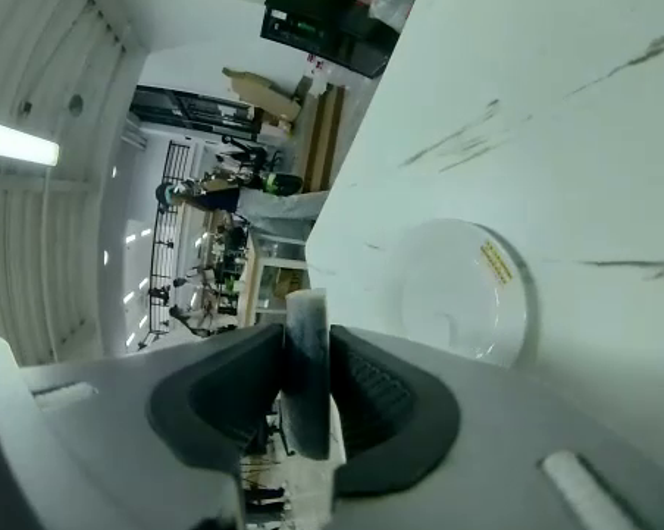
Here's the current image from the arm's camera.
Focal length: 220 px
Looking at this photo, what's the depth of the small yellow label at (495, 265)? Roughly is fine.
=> Its depth is about 16 centimeters.
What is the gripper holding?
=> A whitish and dark elongated object
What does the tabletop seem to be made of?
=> White marble or a marble-look surface
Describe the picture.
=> A sideways wrist-camera view shows a gripper holding an elongated object beside a white marbled table with a white plate on it, with a person and a cluttered workshop-like room in the background.
